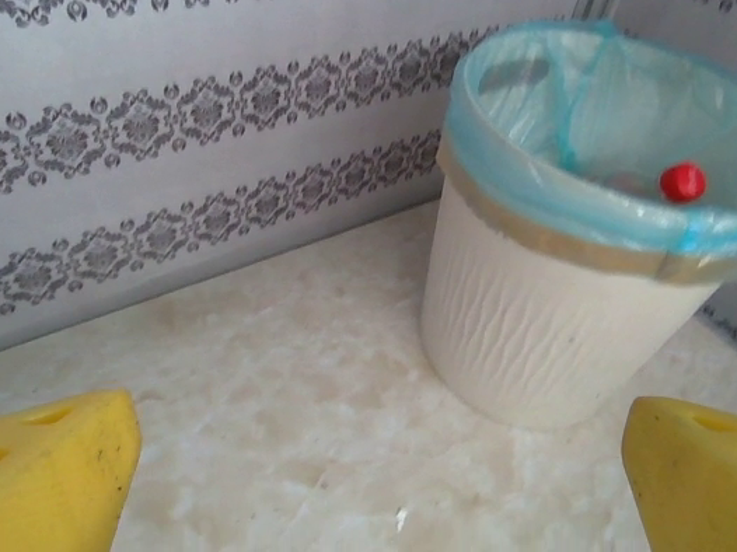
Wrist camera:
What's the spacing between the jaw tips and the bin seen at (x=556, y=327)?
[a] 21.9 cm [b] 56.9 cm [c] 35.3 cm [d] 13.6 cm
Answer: [c] 35.3 cm
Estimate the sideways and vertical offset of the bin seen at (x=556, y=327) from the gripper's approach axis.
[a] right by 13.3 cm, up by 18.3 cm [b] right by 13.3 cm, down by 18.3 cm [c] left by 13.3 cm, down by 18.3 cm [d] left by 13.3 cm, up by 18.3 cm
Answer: [b] right by 13.3 cm, down by 18.3 cm
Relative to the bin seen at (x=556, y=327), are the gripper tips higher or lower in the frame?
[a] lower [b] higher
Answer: [a] lower
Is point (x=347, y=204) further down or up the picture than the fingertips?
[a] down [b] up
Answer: [b] up
